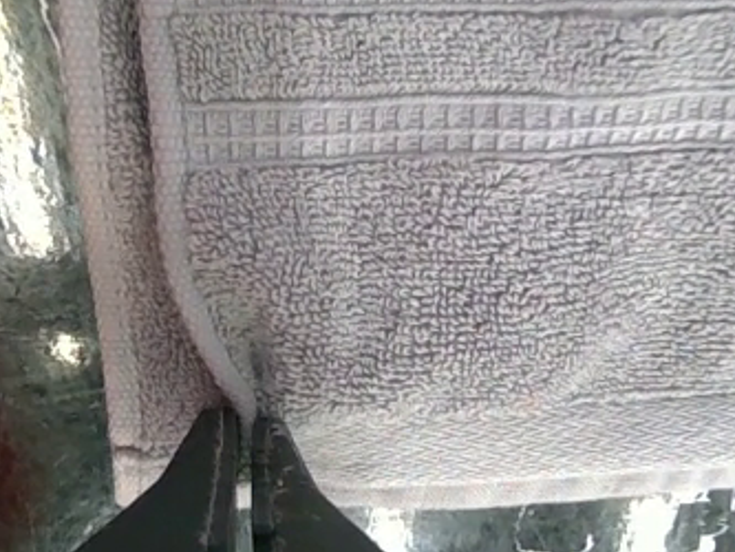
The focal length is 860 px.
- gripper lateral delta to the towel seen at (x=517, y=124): right by 4 cm
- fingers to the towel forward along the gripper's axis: 3 cm
